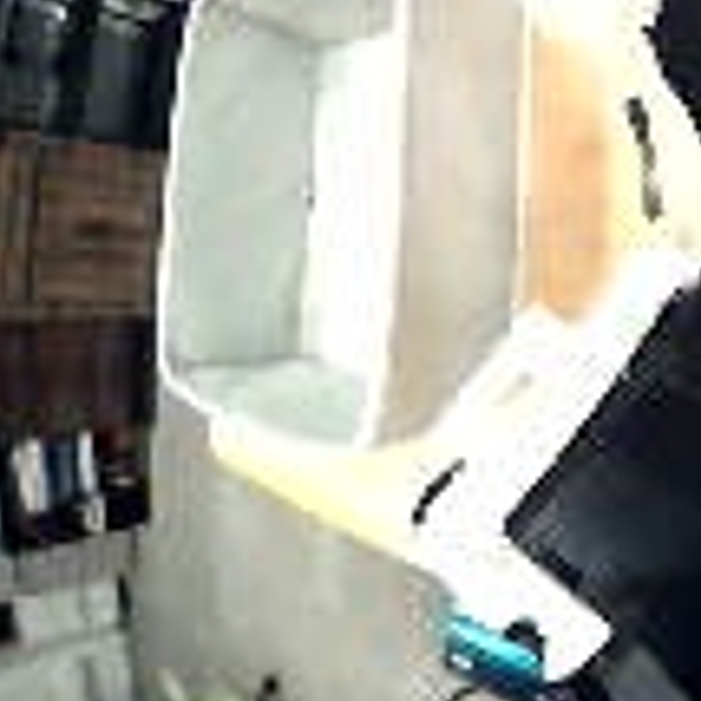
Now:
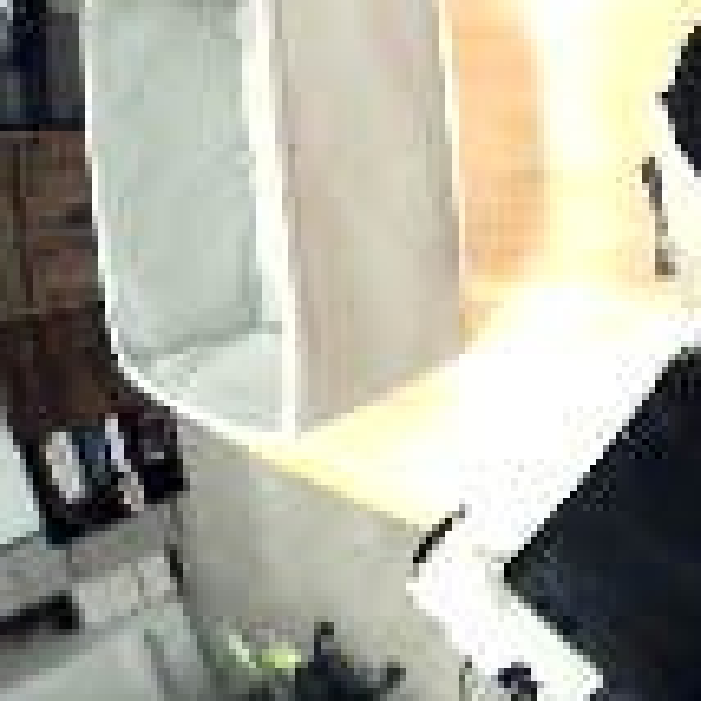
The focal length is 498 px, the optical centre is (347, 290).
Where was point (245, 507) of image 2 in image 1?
[204, 552]
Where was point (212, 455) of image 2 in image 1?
[185, 492]
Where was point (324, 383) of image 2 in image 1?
[390, 405]
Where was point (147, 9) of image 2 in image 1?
[246, 37]
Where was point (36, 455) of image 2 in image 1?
[4, 459]
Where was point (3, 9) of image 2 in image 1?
[55, 14]
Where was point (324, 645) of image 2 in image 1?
[267, 699]
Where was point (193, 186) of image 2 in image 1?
[256, 211]
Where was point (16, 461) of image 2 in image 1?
out of view
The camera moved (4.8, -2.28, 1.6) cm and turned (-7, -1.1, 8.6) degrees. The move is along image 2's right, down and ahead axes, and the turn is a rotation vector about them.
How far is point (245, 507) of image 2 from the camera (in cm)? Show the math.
Match in image 1: (204, 552)
Lens distortion: too large to triangulate
Depth: about 226.1 cm
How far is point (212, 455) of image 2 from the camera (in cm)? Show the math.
Match in image 1: (185, 492)
Lens distortion: too large to triangulate
Depth: about 240.0 cm
